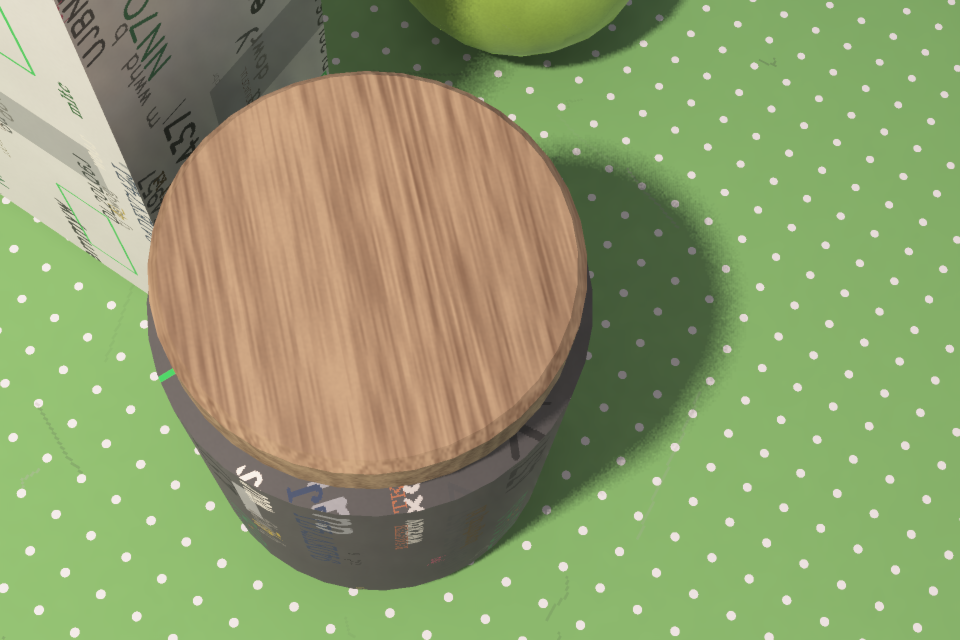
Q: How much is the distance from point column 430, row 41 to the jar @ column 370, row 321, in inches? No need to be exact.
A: Straight line: 7 inches.
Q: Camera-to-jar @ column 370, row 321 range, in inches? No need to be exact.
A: Depth: 9 inches.
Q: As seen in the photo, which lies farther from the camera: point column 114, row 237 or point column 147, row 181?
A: The farther one is point column 114, row 237.
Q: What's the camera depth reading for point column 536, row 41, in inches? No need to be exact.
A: It's 14 inches away.
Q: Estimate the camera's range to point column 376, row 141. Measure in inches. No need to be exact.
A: Maybe 9 inches.
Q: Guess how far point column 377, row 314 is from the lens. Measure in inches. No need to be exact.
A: 9 inches or so.
